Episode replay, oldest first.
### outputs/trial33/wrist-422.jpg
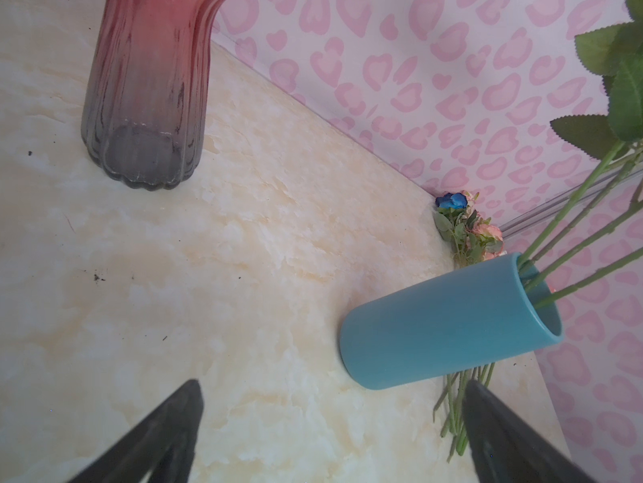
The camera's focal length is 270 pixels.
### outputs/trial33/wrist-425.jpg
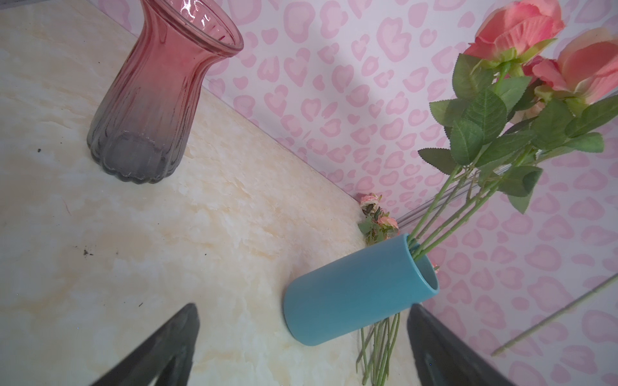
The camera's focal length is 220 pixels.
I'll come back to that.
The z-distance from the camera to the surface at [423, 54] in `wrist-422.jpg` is 50 cm.
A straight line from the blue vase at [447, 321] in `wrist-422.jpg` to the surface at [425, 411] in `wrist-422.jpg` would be 22 cm long.
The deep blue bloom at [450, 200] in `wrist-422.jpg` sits 67 cm from the camera.
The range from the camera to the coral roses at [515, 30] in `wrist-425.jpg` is 23 cm.
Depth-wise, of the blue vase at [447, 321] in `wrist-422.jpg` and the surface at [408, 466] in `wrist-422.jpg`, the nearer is the blue vase at [447, 321] in `wrist-422.jpg`.
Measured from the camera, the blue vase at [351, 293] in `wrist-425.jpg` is 28 cm away.
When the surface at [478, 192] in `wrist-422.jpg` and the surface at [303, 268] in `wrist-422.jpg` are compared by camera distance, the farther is the surface at [478, 192] in `wrist-422.jpg`.
